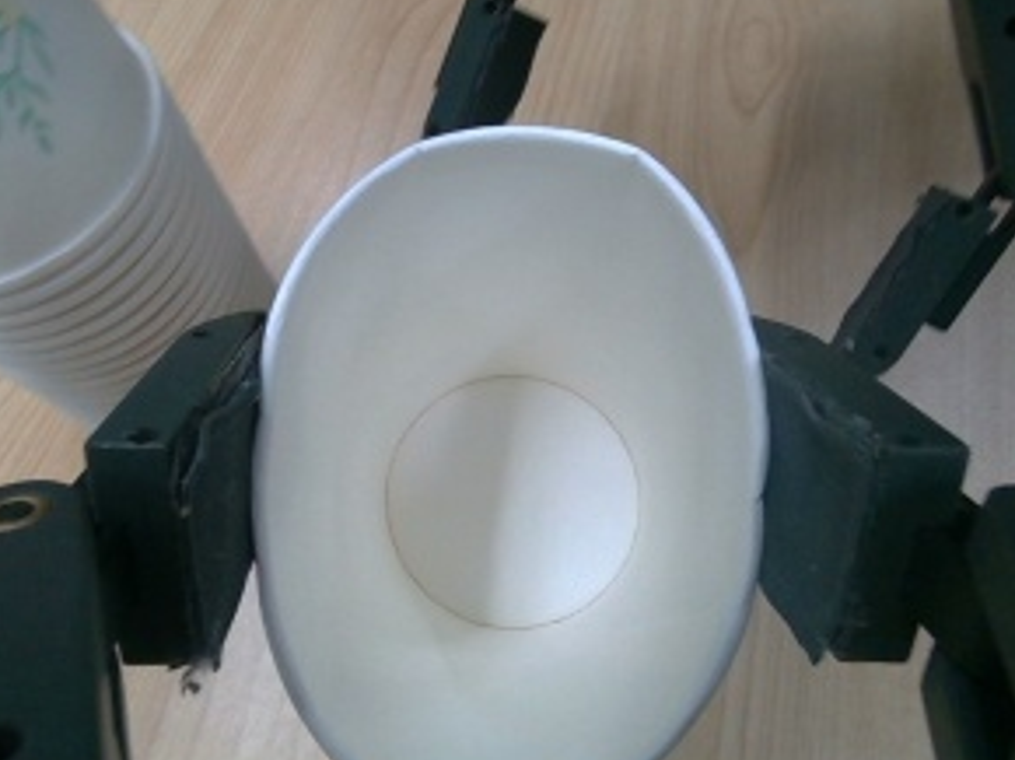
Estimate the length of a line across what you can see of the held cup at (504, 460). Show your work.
Actual span ≈ 6.3 cm
Edge pixels: (256, 456), (764, 466)
Span in the image = √((764 − 256)² + (466 − 456)²) = 508 px
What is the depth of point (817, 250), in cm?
23.7
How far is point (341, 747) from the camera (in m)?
0.086
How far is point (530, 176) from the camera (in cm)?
10.3
